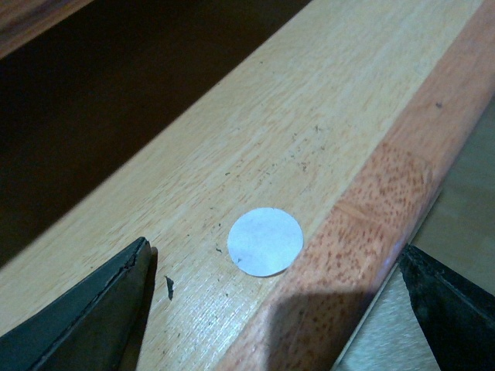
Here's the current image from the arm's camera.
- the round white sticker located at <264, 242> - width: 24 millimetres.
